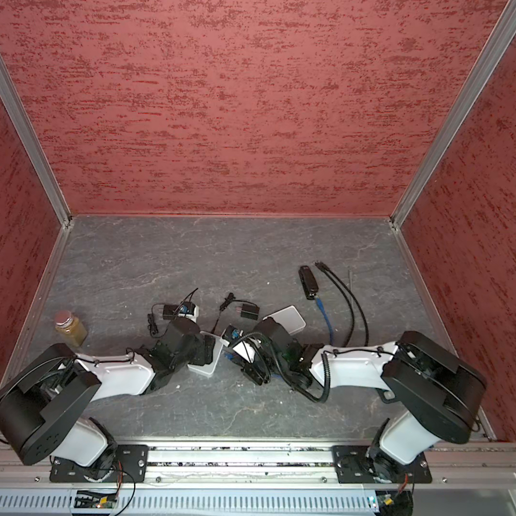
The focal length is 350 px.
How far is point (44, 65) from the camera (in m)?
0.874
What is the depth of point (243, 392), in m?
0.858
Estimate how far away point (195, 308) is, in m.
0.850
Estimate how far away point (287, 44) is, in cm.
83.2
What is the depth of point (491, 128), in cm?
86.8
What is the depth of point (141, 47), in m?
0.834
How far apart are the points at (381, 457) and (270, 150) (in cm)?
81.5
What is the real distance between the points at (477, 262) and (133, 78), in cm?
101.0
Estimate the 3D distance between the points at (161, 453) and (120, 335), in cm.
31.4
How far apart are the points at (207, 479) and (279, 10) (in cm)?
103.3
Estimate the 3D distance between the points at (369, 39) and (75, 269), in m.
1.021
